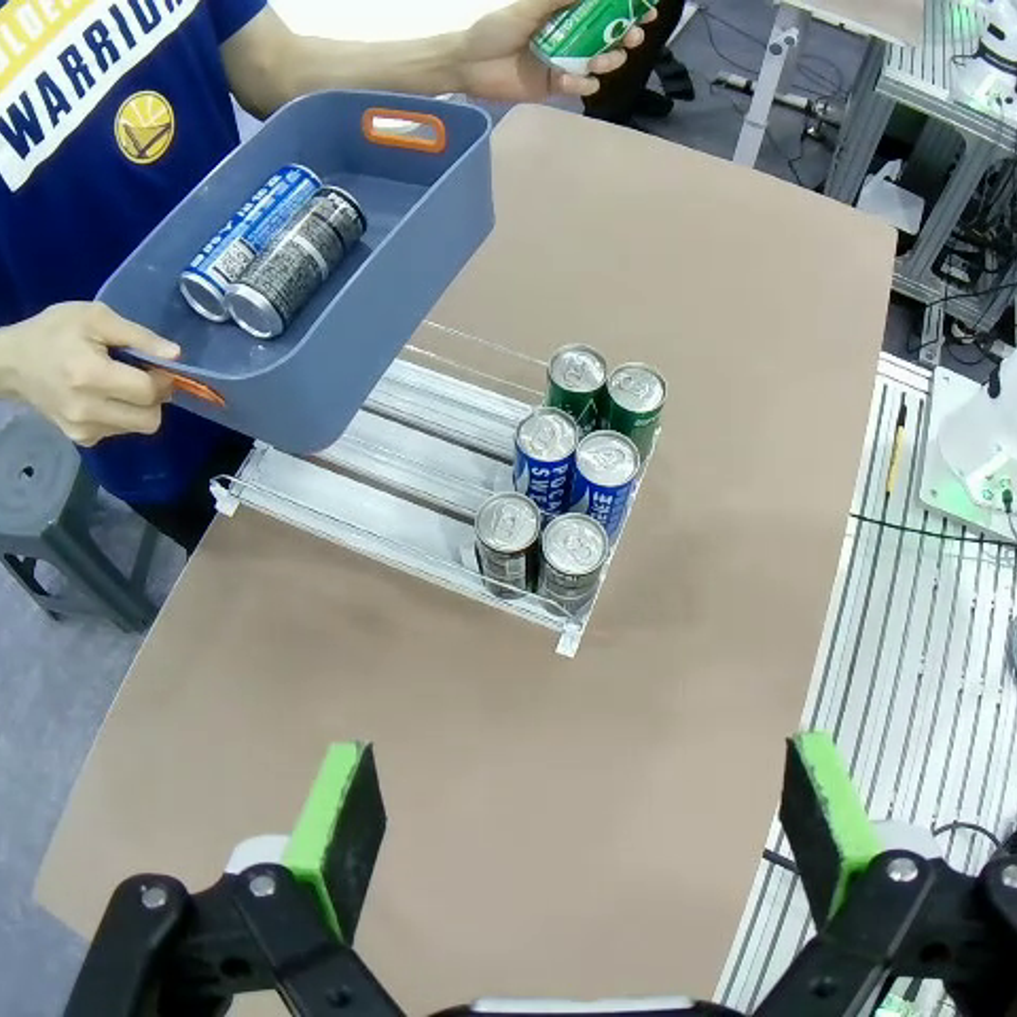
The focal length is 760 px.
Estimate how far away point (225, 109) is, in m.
0.594
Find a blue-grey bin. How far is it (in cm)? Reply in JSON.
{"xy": [291, 390], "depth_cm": 42.2}
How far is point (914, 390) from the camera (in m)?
1.039
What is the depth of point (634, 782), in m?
0.631
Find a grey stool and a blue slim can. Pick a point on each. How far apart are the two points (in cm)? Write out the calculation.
Grey stool: pixel (32, 503), depth ≈ 116.0 cm
Blue slim can: pixel (607, 456), depth ≈ 60.3 cm
Gap in the image plane ≈ 104.4 cm
Depth gap = 116.0 - 60.3 = 55.7 cm
Straight-line distance = sqrt(gap in the image plane^2 + depth gap^2) = sqrt(104.4^2 + 55.7^2) = 118.3 cm
